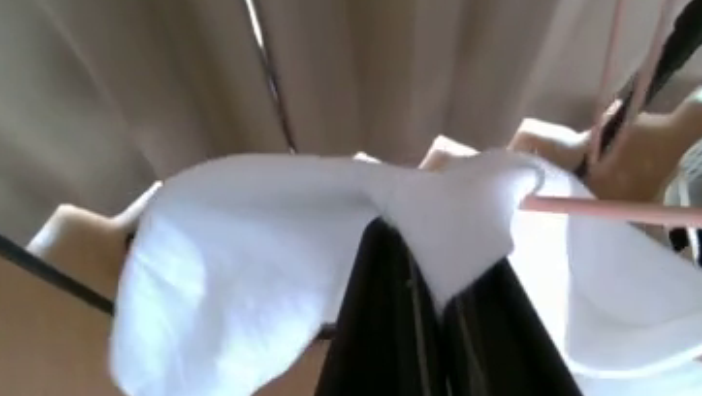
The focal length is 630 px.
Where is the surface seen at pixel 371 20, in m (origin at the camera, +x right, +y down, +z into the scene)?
(0.029, -0.246, 0.905)

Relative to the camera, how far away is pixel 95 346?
1.269 metres

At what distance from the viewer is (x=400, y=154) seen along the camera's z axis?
128.4 centimetres

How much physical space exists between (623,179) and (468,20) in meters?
0.636

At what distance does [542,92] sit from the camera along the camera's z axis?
1102mm

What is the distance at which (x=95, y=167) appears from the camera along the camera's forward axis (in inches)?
44.14

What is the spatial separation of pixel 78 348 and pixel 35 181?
36.2 cm

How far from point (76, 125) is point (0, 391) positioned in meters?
0.624

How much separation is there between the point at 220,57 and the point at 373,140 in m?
0.416

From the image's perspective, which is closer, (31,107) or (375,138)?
(31,107)

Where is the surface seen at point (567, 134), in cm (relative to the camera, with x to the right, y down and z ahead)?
(44.0, -12.6, 127.8)

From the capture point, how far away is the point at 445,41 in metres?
0.956

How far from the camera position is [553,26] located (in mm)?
909

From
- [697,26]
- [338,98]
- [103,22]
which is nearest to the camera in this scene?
[697,26]

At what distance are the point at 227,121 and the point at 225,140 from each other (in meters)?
0.068

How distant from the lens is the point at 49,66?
851 mm

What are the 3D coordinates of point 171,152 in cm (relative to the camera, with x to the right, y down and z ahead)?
(-30.4, -7.5, 109.5)

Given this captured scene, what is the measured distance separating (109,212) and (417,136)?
2.094ft

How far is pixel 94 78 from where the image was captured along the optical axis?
88.2 cm

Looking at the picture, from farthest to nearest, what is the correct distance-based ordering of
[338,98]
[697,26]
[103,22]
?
[338,98]
[103,22]
[697,26]

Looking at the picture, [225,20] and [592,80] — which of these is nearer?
[225,20]

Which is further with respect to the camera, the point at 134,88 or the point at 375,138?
the point at 375,138

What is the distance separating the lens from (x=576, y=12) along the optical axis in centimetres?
89.3
